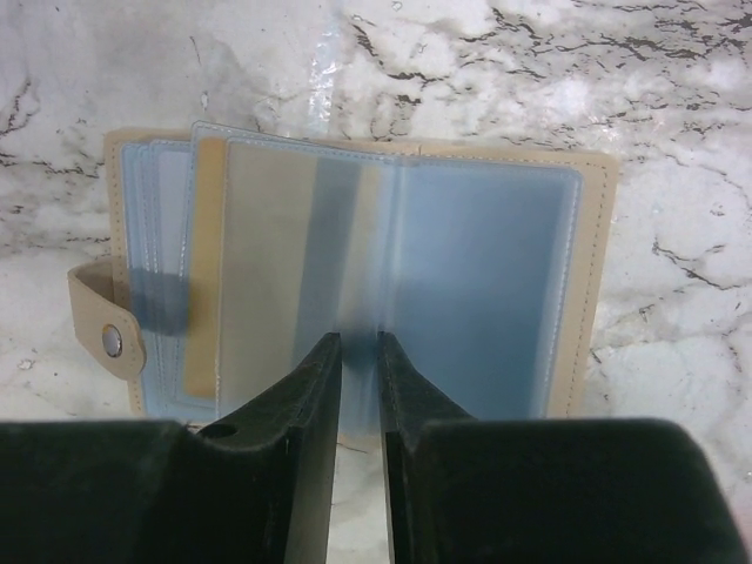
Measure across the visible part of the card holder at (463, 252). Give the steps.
Real size ≈ 16.5 cm
Edges: (95, 265), (594, 304)
Apparent size = sqrt((594 - 95)^2 + (304 - 265)^2) = 501 px
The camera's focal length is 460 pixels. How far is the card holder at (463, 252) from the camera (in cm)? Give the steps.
Distance from the camera = focal length * real size / apparent size = 460 * 16.5 / 501 = 15.1 cm
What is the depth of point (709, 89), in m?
0.128
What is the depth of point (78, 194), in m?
0.156
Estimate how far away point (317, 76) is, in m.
0.138
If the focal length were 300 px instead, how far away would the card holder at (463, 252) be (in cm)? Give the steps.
Distance from the camera = focal length * real size / apparent size = 300 * 16.5 / 501 = 9.9 cm
